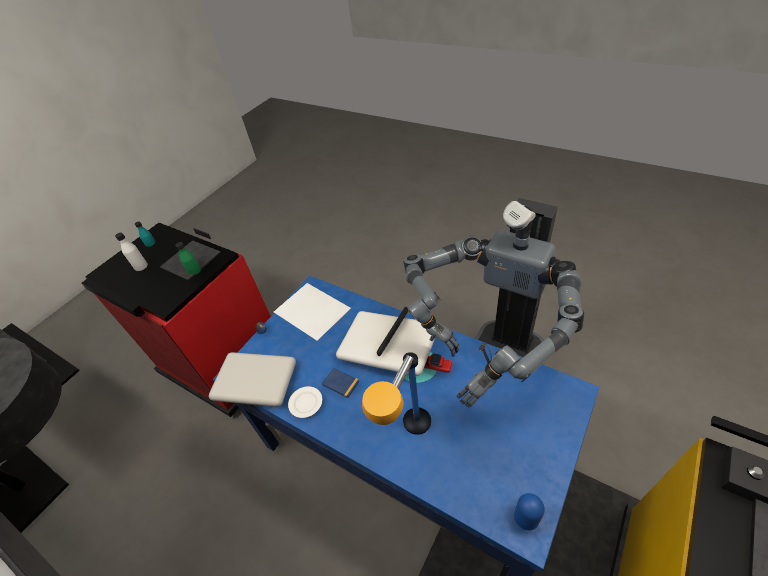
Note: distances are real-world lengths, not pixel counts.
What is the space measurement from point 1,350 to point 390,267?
256.6 cm

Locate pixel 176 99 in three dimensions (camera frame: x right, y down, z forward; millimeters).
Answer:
(-1911, -1736, 4063)

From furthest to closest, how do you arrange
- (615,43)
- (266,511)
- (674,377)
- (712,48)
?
(615,43) → (712,48) → (674,377) → (266,511)

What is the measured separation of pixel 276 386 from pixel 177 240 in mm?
1170

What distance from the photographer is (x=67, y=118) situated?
336.4 cm

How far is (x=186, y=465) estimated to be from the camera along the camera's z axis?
2.675 m

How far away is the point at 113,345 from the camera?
3.399m

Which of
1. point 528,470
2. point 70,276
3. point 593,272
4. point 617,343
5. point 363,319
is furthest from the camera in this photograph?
point 70,276

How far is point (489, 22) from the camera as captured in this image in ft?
21.161

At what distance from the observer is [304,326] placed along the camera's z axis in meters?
2.303

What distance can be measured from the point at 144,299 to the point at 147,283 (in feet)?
0.395

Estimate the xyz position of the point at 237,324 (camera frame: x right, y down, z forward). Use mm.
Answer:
(-870, 217, 2618)

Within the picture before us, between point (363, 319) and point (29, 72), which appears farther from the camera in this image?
point (29, 72)

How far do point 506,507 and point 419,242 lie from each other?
2.533 meters

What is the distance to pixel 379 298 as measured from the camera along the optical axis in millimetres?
3443

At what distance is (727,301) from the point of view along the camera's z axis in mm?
3079

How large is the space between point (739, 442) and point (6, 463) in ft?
14.295

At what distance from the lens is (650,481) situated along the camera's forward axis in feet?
7.688

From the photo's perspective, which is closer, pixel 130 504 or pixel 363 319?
pixel 363 319

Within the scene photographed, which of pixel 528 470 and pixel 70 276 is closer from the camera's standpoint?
pixel 528 470

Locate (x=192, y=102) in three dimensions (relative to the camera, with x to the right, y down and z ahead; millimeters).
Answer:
(-1827, -1770, 4209)

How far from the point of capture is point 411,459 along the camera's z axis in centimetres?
177.4

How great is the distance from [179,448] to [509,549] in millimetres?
2111
